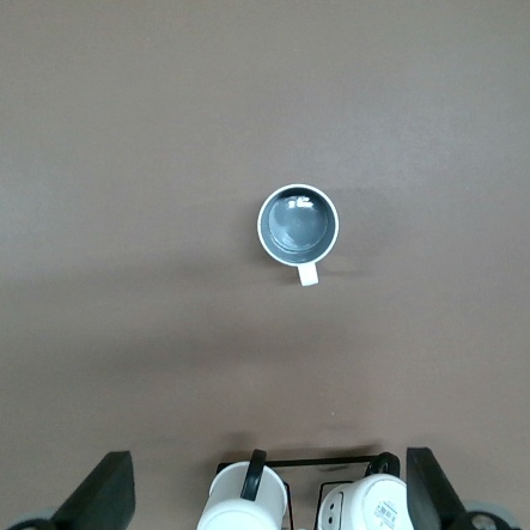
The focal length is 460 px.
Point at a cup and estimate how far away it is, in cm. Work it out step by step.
Pixel: (241, 521)
Endpoints: (206, 505), (281, 520)
Span in pixels = sqrt((281 - 206)**2 + (520 - 505)**2) = 76 px
Actual span ~ 8.5 cm
Depth = focal length * actual span / span in pixels = 460 * 8.5 / 76 = 51.4 cm
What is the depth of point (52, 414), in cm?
61.8
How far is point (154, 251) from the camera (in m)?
0.57
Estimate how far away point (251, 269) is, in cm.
57.6
